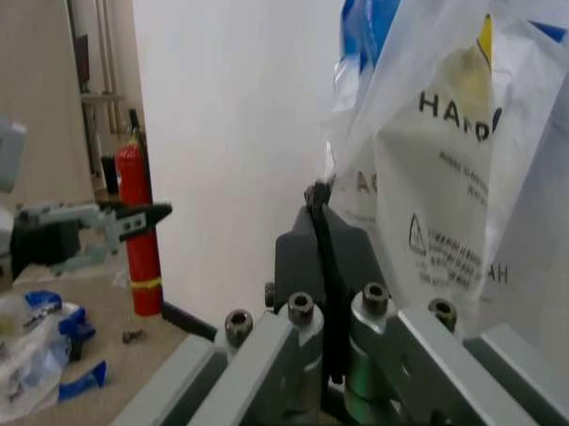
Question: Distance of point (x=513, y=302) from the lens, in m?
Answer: It's 0.39 m away.

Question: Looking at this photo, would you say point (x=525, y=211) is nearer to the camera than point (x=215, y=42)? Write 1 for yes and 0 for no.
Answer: 1

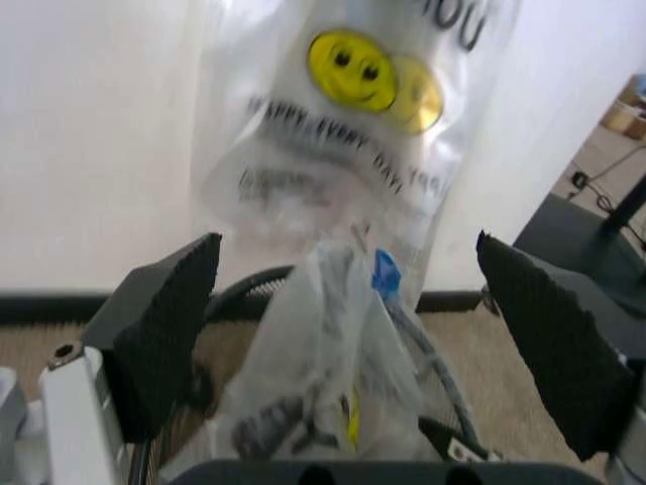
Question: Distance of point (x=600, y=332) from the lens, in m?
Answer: It's 0.07 m away.

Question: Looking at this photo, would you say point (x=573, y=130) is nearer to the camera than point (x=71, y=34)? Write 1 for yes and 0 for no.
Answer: 0

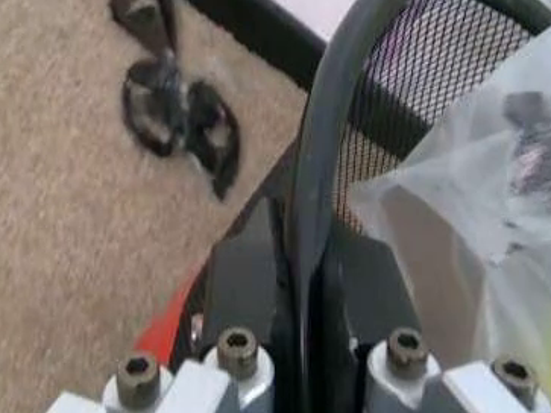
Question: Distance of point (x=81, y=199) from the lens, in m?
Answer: It's 0.37 m away.

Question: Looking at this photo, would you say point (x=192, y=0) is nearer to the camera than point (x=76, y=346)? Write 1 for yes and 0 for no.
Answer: 0

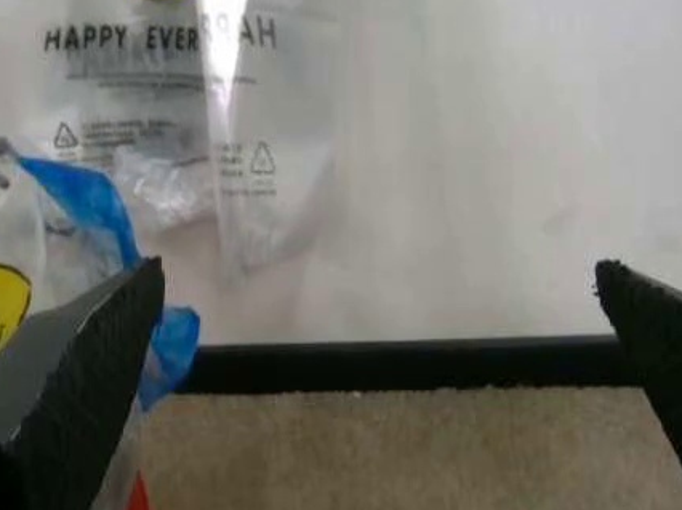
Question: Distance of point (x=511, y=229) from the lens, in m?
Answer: It's 0.53 m away.

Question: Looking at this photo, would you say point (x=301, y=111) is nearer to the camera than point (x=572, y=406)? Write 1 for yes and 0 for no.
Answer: 1

